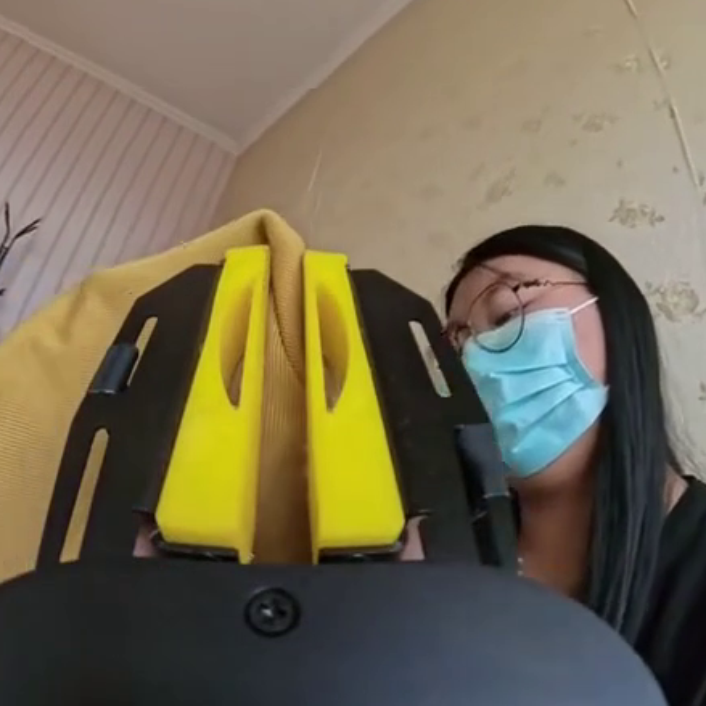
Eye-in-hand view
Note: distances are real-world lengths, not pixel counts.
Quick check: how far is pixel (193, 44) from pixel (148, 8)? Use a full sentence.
The segment joining pixel (193, 44) and pixel (148, 8) has a length of 0.3 m.
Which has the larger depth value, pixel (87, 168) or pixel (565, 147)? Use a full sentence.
Out of pixel (87, 168) and pixel (565, 147), the one further from the camera is pixel (87, 168).
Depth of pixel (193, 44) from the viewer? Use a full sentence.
Measured from the camera, pixel (193, 44) is 2.0 m away.
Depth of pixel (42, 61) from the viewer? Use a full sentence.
Pixel (42, 61) is at a depth of 2.0 m.
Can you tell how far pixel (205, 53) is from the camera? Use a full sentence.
Pixel (205, 53) sits 2.1 m from the camera.
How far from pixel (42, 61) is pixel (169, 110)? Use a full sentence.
The Euclidean distance from pixel (169, 110) to pixel (42, 61) measures 0.9 m.
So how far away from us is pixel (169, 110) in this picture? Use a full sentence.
From the viewpoint of this photo, pixel (169, 110) is 2.5 m away.
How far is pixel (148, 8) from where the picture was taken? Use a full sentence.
The scene depth at pixel (148, 8) is 1.8 m.
